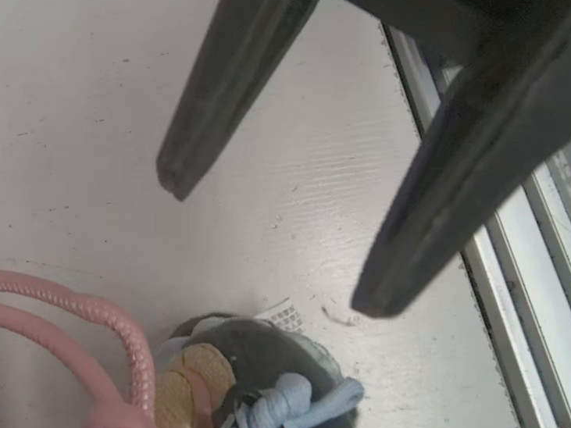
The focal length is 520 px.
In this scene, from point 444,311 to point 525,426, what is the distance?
0.195 ft

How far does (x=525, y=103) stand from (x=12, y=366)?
0.245 m

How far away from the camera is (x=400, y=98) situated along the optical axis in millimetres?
340

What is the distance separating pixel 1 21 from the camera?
0.958ft

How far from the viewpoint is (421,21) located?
0.413 ft

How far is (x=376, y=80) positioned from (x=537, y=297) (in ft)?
0.444

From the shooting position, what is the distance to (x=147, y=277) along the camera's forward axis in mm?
273

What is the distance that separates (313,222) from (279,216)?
19mm

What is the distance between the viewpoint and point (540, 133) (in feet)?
0.295

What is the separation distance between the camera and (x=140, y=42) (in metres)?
0.310

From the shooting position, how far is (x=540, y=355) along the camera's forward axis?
31.1cm

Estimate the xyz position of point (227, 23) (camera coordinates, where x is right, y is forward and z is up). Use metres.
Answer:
(-0.010, 0.087, 0.030)

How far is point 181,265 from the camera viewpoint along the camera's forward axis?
27.9 centimetres

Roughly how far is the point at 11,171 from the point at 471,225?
9.89 inches

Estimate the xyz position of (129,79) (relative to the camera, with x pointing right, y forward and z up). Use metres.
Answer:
(-0.093, 0.301, 0.076)

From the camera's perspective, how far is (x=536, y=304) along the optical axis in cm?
31.6

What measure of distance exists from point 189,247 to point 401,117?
0.144 m

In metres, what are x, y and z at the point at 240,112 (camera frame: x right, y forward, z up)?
(-0.009, 0.097, 0.017)
